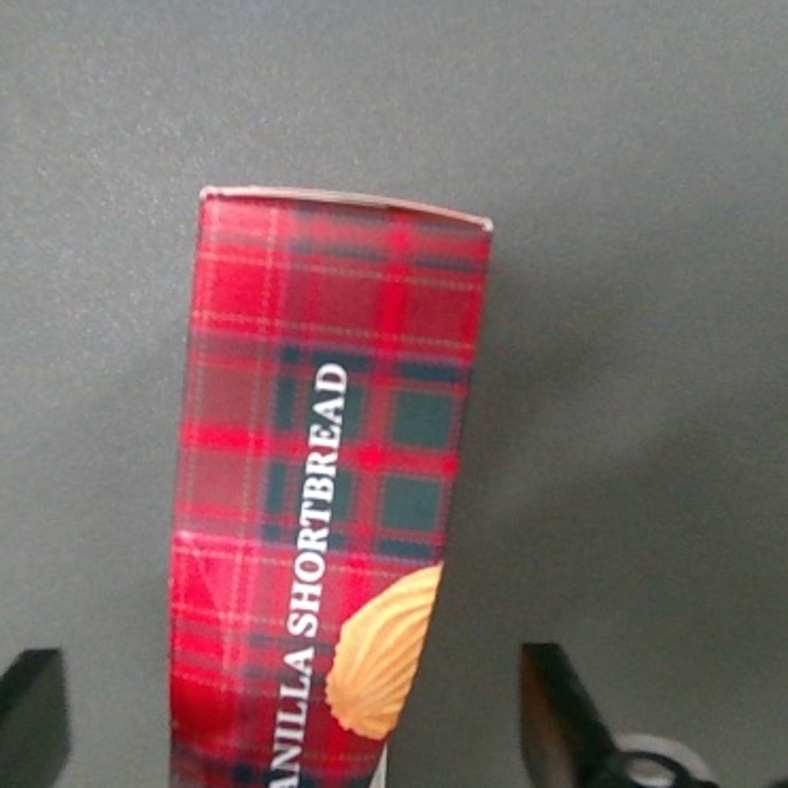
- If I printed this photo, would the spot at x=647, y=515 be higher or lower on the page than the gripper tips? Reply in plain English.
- The spot at x=647, y=515 is higher in the photo.
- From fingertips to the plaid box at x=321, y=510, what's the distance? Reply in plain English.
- The plaid box at x=321, y=510 sits 6.0 centimeters from the gripper's fingertips.
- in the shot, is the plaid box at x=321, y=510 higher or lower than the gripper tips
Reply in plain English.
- In the shot, the plaid box at x=321, y=510 appears higher than the gripper tips.
